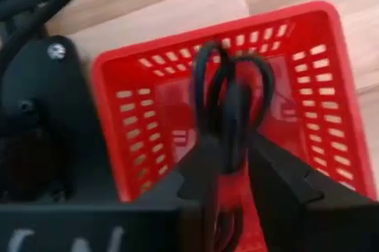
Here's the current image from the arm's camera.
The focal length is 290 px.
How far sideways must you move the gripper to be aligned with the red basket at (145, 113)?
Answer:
Left 4.8cm.
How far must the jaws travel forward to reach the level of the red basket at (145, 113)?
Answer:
6.1cm.
